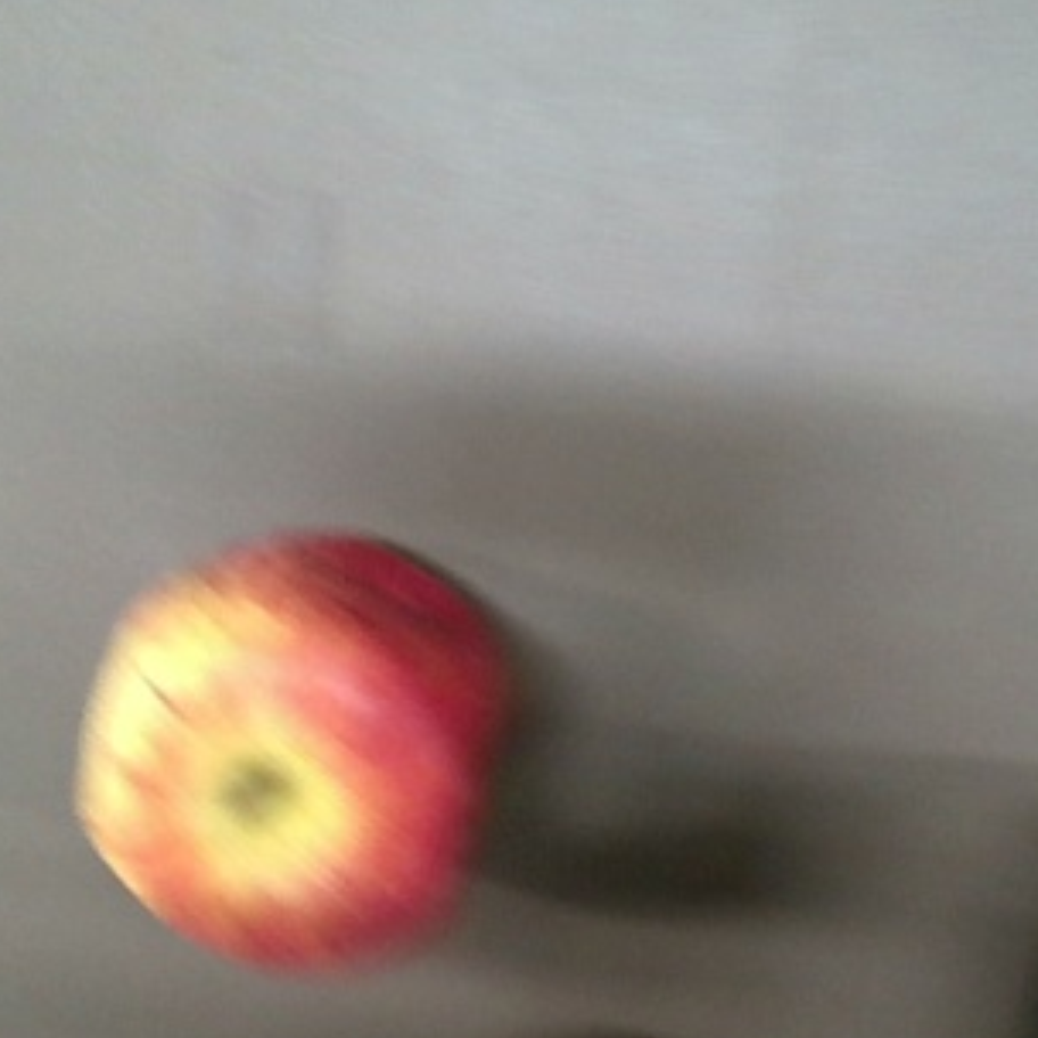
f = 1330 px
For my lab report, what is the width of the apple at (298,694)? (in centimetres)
6.7 centimetres

